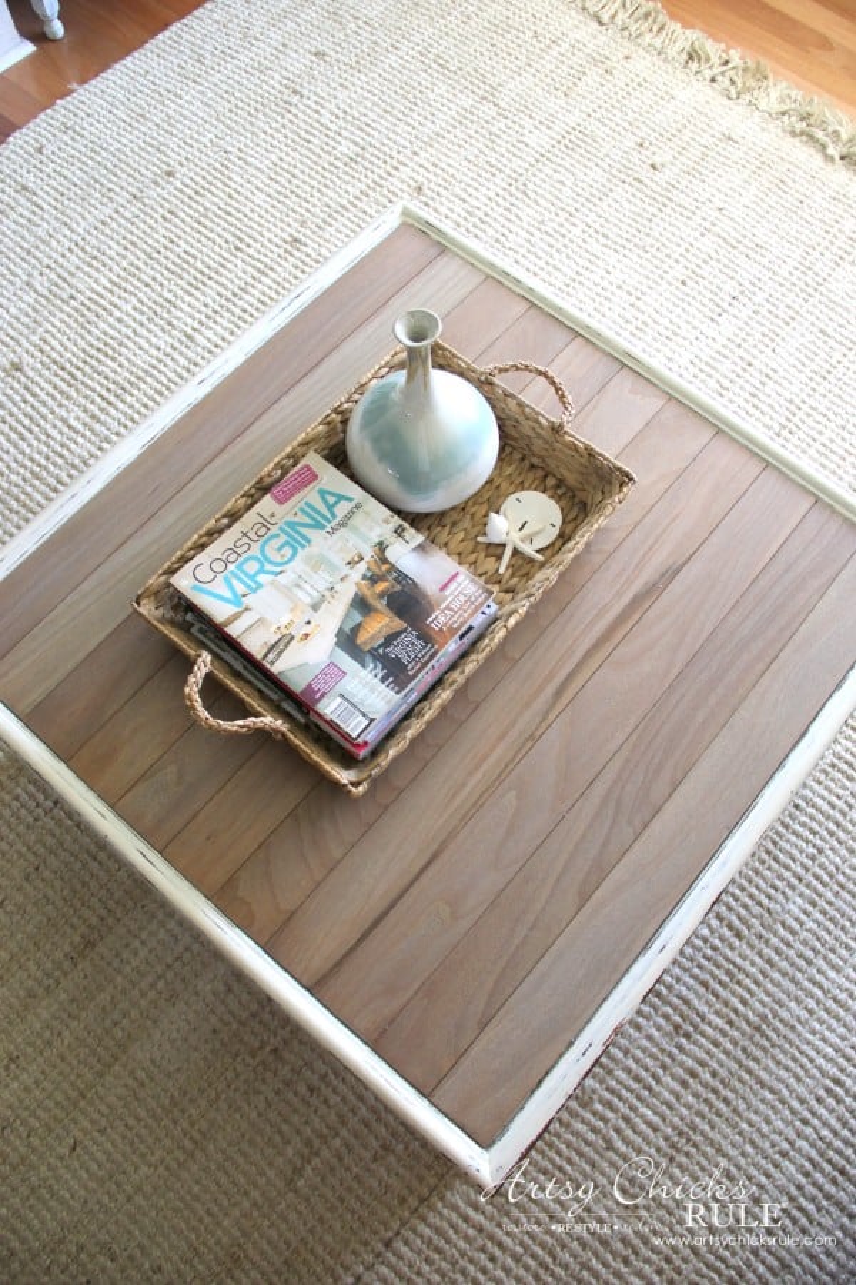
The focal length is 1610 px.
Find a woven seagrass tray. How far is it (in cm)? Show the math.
Location: (450, 531)
Opposite edges: (193, 711), (578, 437)
Span in the image = √((578 − 193)² + (711 − 437)²) = 473 px
True span ≈ 50.6 cm
Distance from the camera = focal length × true span / span in the image = 1610 × 50.6 / 473 = 172.2 cm
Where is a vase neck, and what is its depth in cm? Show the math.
Location: (418, 346)
Opposite edges: (418, 309), (418, 391)
Span in the image = 391 − 309 = 82 px
True span ≈ 8.2 cm
Distance from the camera = focal length × true span / span in the image = 1610 × 8.2 / 82 = 161.0 cm
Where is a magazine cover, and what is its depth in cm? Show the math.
Location: (337, 601)
Opposite edges: (223, 533), (445, 667)
Span in the image = √((445 − 223)² + (667 − 533)²) = 259 px
True span ≈ 26.6 cm
Distance from the camera = focal length × true span / span in the image = 1610 × 26.6 / 259 = 165.4 cm
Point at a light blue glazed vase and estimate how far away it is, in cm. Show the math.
Location: (421, 429)
Opposite edges: (417, 309), (425, 511)
Span in the image = √((425 − 417)² + (511 − 309)²) = 202 px
True span ≈ 20.9 cm
Distance from the camera = focal length × true span / span in the image = 1610 × 20.9 / 202 = 166.6 cm
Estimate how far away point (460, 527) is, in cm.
174.9
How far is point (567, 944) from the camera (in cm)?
158.4
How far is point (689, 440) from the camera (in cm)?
179.3
